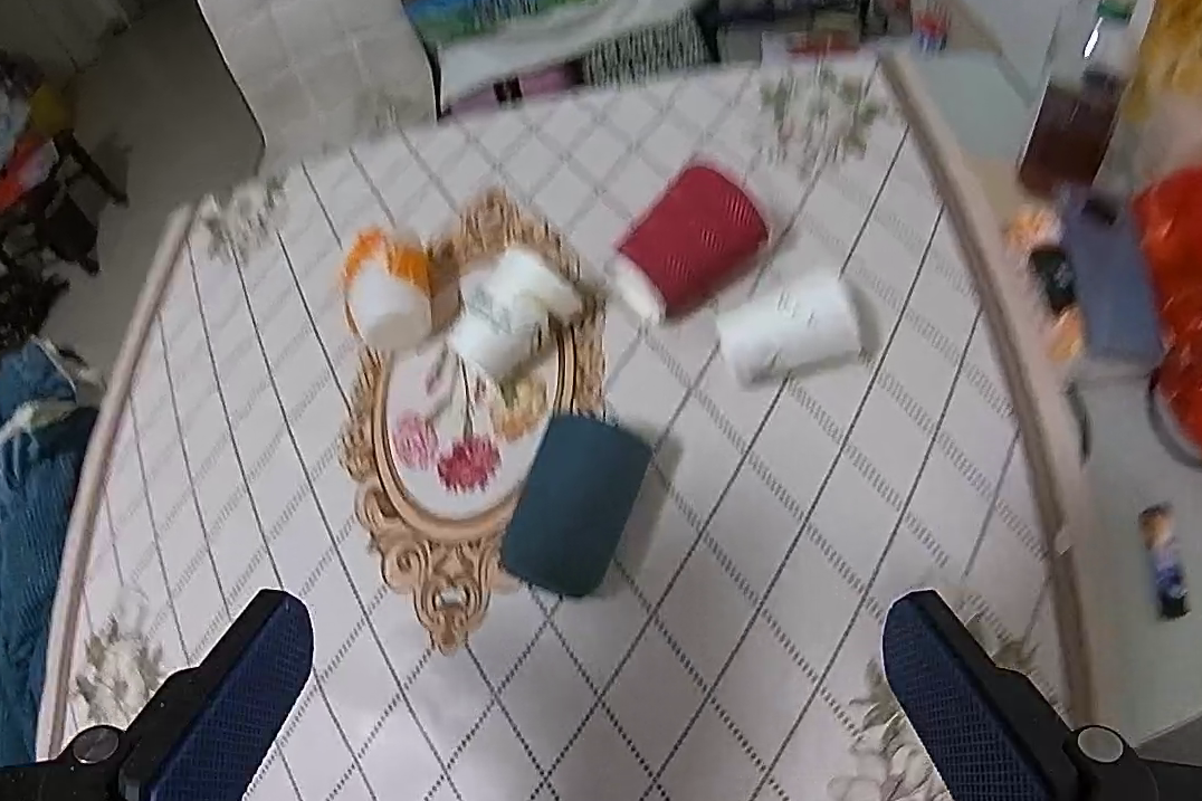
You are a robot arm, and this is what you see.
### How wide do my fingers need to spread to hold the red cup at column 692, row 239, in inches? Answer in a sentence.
A gripper closing on the red cup at column 692, row 239 needs an opening of about 3.4 inches.

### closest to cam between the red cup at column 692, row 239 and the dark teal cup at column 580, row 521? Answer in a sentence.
Between the dark teal cup at column 580, row 521 and the red cup at column 692, row 239, the nearer to the camera turns out to be the dark teal cup.

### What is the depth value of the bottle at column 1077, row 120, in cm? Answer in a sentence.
Looking through the camera, the bottle at column 1077, row 120 is about 43.8 centimeters away.

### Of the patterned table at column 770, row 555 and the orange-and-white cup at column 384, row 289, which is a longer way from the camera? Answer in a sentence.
Comparing the orange-and-white cup at column 384, row 289 and the patterned table at column 770, row 555, the more distant object is the orange-and-white cup.

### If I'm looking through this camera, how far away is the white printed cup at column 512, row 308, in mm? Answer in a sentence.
Measured from the camera, the white printed cup at column 512, row 308 is 494 millimeters away.

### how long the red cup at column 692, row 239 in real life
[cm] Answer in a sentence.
The actual length of the red cup at column 692, row 239 is close to 12.4 centimeters.

